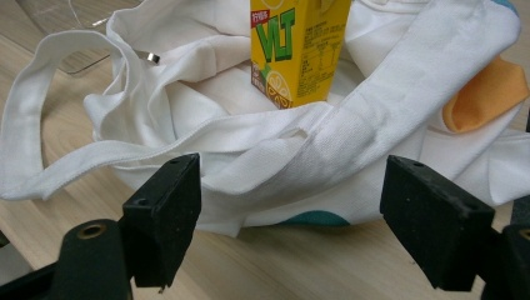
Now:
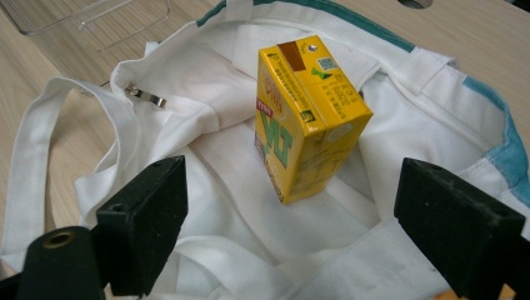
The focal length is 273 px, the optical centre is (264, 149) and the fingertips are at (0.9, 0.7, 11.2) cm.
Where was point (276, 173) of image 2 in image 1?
[281, 81]
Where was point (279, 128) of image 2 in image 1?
[278, 20]
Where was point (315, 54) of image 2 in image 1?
out of view
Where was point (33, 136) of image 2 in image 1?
[23, 108]
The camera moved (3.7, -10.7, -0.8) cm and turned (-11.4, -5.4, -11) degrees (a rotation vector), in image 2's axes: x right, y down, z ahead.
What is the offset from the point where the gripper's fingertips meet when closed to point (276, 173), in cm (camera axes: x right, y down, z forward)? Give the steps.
Match in image 1: (281, 81)
Lens distortion: small
Corrected for the turn = (281, 81) rotated by (11.4, 5.4, 11) degrees = (329, 26)
Disparity in y = 26 − 173 = -147 px
Pixels from centre = 26 − 149 = -123 px
Depth = (focal length × move down − pixels from centre × move ahead) ÷ disparity = (273 × (-10.7) − (-123) × (-0.8)) ÷ (-147) = (-2921.1 − 98.4) ÷ (-147) = -3019.5 ÷ (-147) = 20.5 cm
Right of the camera = (x − centre x) × depth ÷ focal length = (276 − 264) × 20.5 ÷ 273 = 0.9 cm
Down from the camera = (y − centre y) × depth ÷ focal length = (173 − 149) × 20.5 ÷ 273 = 1.8 cm
From the fingertips = (right, down, depth) − fingertips = (0.9, 1.8, 20.5) − (0.9, 0.7, 11.2) = (0.0, 1.1, 9.3) cm
Between the fingers? no
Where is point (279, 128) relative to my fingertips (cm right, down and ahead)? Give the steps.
Match in image 1: (278, 20)
Lens distortion: small
Corrected for the turn = (278, 20) rotated by (11.4, 5.4, 11) degrees = (341, -48)
Disparity in y = -48 − 128 = -176 px
Pixels from centre = -48 − 149 = -197 px
Depth = (focal length × move down − pixels from centre × move ahead) ÷ disparity = (273 × (-10.7) − (-197) × (-0.8)) ÷ (-176) = (-2921.1 − 157.6) ÷ (-176) = -3078.7 ÷ (-176) = 17.5 cm
Right of the camera = (x − centre x) × depth ÷ focal length = (279 − 264) × 17.5 ÷ 273 = 1.0 cm
Down from the camera = (y − centre y) × depth ÷ focal length = (128 − 149) × 17.5 ÷ 273 = -1.3 cm
From the fingertips = (right, down, depth) − fingertips = (1.0, -1.3, 17.5) − (0.9, 0.7, 11.2) = (0.1, -2.0, 6.3) cm
Between the fingers? no
